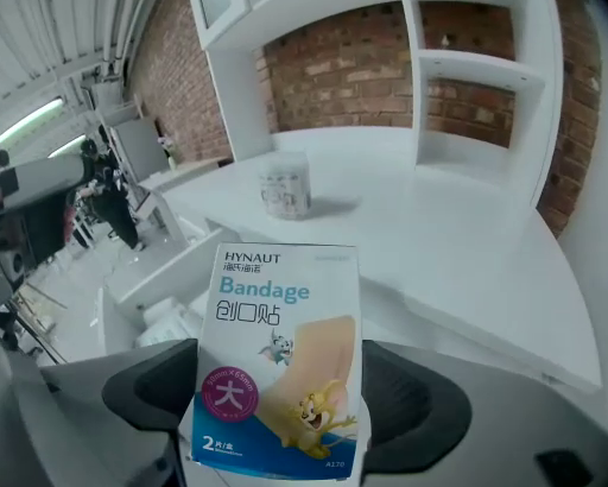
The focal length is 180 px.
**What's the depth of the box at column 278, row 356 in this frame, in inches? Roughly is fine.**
3 inches

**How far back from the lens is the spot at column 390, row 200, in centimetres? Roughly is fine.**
26 centimetres

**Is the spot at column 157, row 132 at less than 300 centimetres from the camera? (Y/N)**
Y

